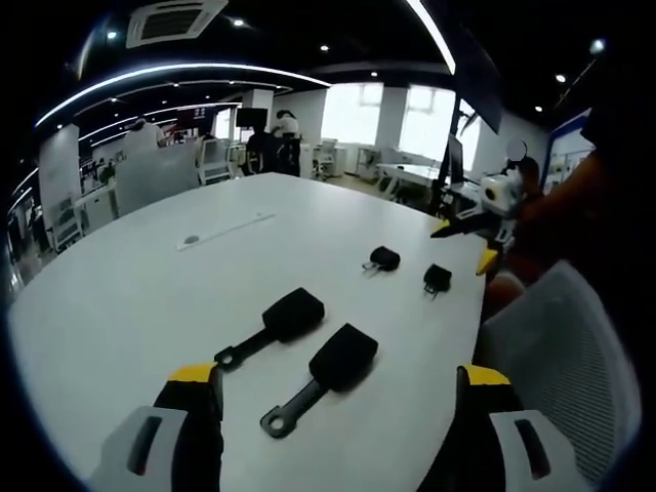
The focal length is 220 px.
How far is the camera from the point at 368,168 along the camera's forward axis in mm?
4622

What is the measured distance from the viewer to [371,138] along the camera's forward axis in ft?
14.51

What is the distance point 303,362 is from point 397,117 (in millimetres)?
5067

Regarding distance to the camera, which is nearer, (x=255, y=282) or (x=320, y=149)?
(x=255, y=282)

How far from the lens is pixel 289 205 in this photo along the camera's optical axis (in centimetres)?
65.5

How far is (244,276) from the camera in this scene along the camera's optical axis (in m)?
0.35

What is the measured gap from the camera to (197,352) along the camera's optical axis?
21.4 centimetres

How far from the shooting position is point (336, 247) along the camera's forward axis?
46.3cm

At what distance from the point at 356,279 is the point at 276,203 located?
42.5cm

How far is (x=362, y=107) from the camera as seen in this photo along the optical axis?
4.20 m

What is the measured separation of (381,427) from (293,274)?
278mm

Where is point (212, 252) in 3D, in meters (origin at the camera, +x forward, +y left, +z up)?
(0.397, 0.263, 0.017)

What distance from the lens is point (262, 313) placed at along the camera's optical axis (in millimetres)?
262

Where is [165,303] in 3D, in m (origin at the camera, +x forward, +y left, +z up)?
(0.264, 0.282, -0.070)

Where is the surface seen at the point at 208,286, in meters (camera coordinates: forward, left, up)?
(0.316, 0.219, -0.043)

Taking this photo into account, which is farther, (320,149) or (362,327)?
(320,149)

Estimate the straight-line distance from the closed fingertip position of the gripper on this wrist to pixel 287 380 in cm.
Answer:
13.5

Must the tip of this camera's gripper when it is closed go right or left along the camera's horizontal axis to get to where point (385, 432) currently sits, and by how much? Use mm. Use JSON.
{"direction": "right", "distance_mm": 45}

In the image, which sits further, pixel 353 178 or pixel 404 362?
pixel 353 178

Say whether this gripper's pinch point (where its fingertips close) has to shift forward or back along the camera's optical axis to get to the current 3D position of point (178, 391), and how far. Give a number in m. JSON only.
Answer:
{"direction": "back", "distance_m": 0.060}

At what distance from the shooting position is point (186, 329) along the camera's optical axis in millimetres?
238

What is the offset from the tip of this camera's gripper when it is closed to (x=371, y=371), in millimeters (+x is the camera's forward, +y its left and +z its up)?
(117, -35, -73)

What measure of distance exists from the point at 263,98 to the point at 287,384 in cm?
686.7

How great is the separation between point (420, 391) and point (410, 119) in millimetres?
4989

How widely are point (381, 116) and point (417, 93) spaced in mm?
1019

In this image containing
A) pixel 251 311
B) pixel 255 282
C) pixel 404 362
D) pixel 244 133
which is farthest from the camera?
pixel 244 133

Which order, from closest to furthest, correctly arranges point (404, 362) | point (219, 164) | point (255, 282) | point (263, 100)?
point (404, 362) < point (255, 282) < point (219, 164) < point (263, 100)
